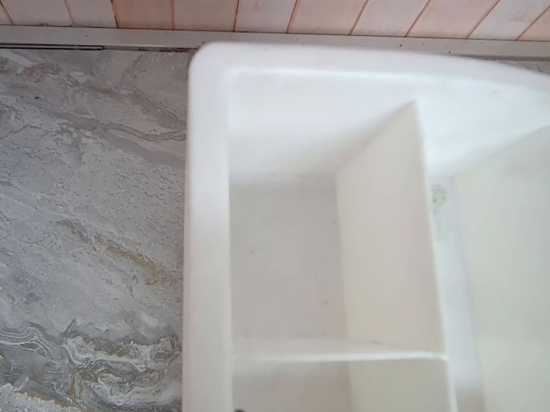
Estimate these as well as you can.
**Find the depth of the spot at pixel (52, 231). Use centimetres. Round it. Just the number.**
32

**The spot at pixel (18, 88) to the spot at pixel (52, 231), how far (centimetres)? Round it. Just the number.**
15

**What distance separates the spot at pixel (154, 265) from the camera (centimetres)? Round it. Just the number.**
33

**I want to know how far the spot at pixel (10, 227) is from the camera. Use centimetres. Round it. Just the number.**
31

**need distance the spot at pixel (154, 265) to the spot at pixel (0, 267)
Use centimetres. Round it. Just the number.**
14

